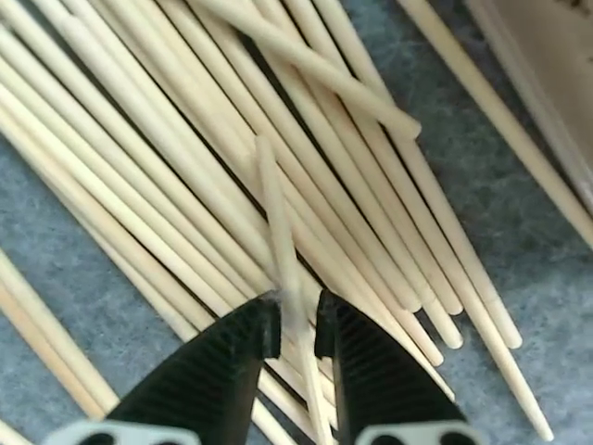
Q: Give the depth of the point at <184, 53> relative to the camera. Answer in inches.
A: 4.5in
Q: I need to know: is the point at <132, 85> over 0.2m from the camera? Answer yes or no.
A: no
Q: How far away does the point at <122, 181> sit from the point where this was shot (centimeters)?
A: 12.5cm
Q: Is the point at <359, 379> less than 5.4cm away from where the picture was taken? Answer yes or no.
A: no
